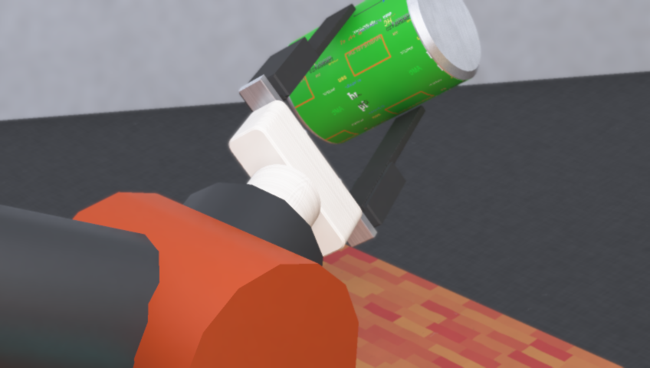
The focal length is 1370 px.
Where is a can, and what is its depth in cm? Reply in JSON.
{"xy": [385, 65], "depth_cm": 83.1}
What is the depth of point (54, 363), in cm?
56.7
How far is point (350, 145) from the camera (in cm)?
287.7
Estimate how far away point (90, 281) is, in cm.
57.2
